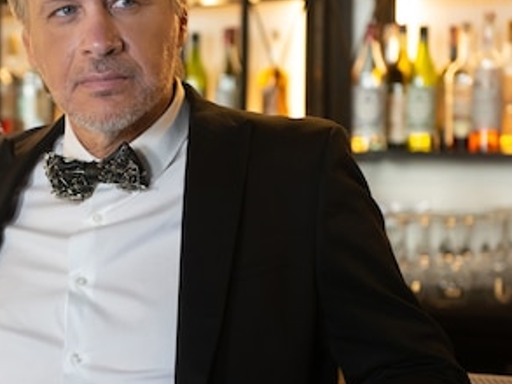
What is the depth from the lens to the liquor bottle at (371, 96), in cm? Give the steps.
Opposite edges: (371, 23), (368, 152)
Actual size across the line of sight ≈ 39.1 cm
Size in pixels = sqrt((371 - 368)^2 + (152 - 23)^2) = 129 px
Focal length ≈ 1530 px
Depth = focal length * actual size / size in pixels = 1530 * 39.1 / 129 = 463.7 cm
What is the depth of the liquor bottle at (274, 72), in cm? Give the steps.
Opposite edges: (273, 30), (273, 115)
Actual size across the line of sight ≈ 28.1 cm
Size in pixels = 115 - 30 = 85 px
Depth = focal length * actual size / size in pixels = 1530 * 28.1 / 85 = 505.8 cm
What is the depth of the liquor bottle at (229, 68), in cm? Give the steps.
Opposite edges: (229, 27), (227, 107)
Actual size across the line of sight ≈ 26.5 cm
Size in pixels = sqrt((229 - 227)^2 + (107 - 27)^2) = 80 px
Depth = focal length * actual size / size in pixels = 1530 * 26.5 / 80 = 506.8 cm
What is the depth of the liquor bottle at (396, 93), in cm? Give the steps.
Opposite edges: (397, 24), (400, 148)
Actual size across the line of sight ≈ 37.9 cm
Size in pixels = sqrt((400 - 397)^2 + (148 - 24)^2) = 124 px
Depth = focal length * actual size / size in pixels = 1530 * 37.9 / 124 = 467.6 cm
